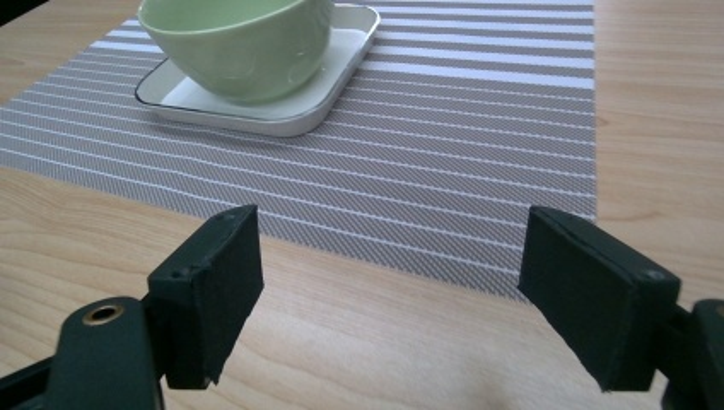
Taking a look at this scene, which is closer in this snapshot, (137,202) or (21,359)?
(21,359)

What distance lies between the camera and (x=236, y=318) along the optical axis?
0.082 m

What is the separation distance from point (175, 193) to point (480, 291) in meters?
0.177

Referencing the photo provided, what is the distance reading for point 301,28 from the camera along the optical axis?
0.210 meters

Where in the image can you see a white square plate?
[330, 91]

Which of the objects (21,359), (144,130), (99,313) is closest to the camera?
(99,313)

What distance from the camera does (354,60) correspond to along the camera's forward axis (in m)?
0.252

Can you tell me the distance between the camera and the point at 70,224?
215mm

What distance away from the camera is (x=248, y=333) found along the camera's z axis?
6.25 inches

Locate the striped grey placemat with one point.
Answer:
[444,161]

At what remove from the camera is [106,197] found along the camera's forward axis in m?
0.225

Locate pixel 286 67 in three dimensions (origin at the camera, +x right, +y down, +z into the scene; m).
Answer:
(-0.046, -0.084, 0.226)

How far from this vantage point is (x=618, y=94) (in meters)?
0.220

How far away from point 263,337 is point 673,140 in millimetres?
226

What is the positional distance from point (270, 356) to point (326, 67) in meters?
0.208

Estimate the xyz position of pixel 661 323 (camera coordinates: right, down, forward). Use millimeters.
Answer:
(52, 21, 64)

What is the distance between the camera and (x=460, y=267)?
164mm

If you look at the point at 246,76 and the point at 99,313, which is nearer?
the point at 99,313

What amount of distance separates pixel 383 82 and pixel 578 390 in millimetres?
208
